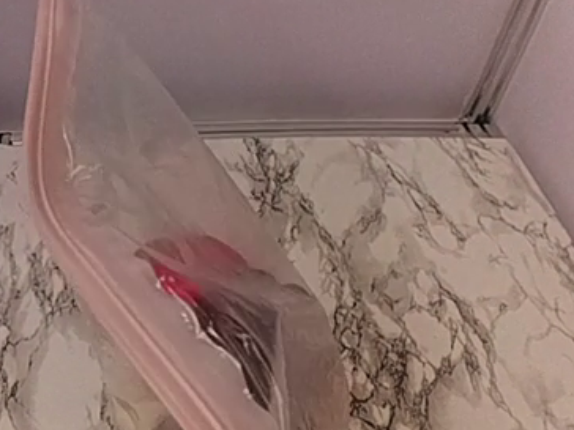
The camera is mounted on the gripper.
Q: how far between the pink zip strip seen at 131,318 and pixel 491,19
A: 678 mm
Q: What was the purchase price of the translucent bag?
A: The photo cannot tell that.
Q: Looking at this photo, is the pink zip strip seen at 131,318 farther from the camera than pixel 8,325?
A: no
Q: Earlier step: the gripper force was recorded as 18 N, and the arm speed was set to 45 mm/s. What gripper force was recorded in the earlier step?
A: The recorded gripper force was 18 N.
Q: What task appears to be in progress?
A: Apparently handling a bag with an item inside.
Q: Find the distance between pixel 16,144 and the camera.
A: 536 mm
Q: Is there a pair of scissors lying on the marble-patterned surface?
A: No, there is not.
Q: How far away does pixel 396,355 sit from the point where this was shot?
A: 453 mm
